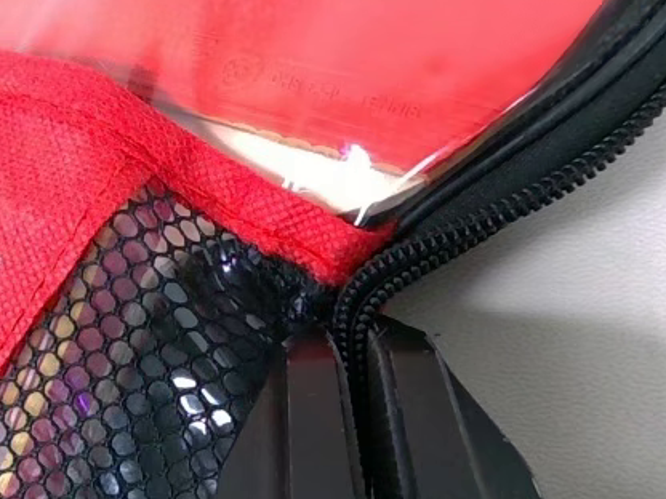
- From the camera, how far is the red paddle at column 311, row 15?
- 0.105 m
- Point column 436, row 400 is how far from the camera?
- 0.072 m
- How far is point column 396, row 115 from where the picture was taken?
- 0.096 m
